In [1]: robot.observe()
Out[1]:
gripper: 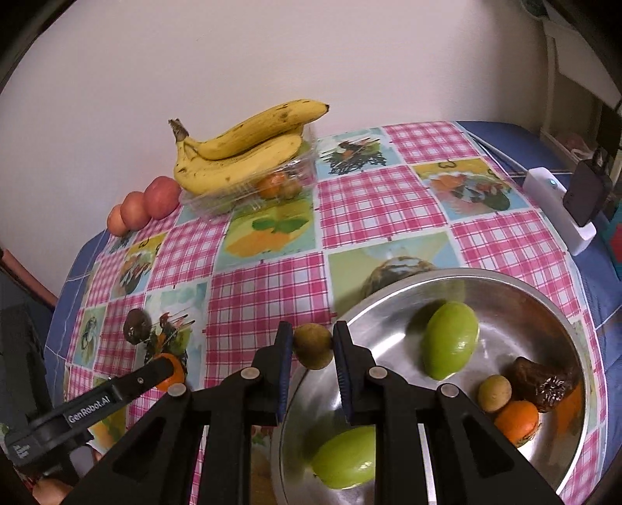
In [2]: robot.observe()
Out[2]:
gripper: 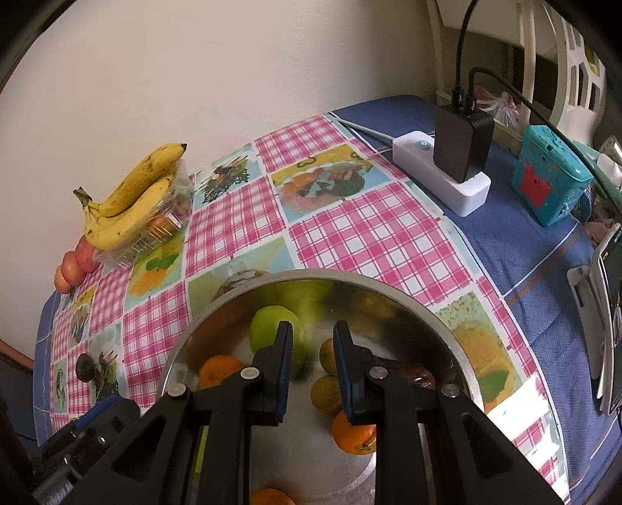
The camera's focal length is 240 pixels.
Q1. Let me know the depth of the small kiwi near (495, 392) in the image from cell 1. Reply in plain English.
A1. 10.2 cm or so.

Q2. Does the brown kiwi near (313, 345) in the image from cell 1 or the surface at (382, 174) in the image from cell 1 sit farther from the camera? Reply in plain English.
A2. the surface at (382, 174) in the image from cell 1

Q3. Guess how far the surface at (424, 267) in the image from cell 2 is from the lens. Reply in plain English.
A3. It's about 17.3 cm away.

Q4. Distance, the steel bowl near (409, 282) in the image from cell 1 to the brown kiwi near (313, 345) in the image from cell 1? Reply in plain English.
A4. The distance is about 8.0 cm.

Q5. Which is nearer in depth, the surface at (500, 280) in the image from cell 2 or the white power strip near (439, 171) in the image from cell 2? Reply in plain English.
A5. the surface at (500, 280) in the image from cell 2

